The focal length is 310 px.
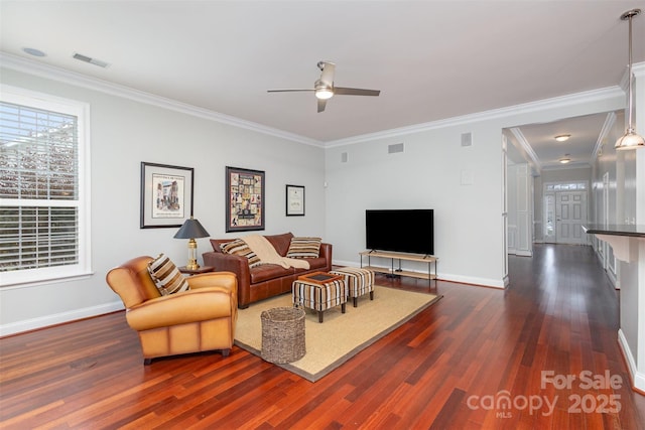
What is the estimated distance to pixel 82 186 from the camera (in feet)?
12.1

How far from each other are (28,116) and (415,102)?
4823 millimetres

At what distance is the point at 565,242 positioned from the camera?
1122cm

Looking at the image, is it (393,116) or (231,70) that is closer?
(231,70)

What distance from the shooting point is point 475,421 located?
1906mm

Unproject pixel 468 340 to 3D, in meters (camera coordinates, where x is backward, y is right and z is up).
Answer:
(-3.05, 1.45, -1.26)

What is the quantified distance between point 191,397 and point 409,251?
432cm

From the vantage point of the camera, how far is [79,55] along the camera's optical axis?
3.17 m

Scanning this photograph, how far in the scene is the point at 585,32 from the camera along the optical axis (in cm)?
276

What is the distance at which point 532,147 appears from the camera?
7781 millimetres

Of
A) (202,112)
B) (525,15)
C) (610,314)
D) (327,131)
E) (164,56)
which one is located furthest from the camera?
(327,131)

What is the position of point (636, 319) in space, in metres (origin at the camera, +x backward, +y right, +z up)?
(-2.44, 2.50, -0.84)

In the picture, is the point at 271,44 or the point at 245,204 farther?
the point at 245,204

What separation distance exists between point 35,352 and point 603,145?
33.4 feet

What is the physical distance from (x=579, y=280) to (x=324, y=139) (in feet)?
18.5

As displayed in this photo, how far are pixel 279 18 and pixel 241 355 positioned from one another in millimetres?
2942

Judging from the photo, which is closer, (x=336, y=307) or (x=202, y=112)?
(x=336, y=307)

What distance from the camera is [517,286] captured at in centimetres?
519

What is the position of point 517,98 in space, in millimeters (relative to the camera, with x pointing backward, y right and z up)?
(-4434, 2825, 1694)

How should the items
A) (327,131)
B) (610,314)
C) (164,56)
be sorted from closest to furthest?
1. (164,56)
2. (610,314)
3. (327,131)

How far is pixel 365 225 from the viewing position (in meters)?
6.62

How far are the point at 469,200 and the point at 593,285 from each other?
8.18ft

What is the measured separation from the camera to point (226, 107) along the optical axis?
4730 mm
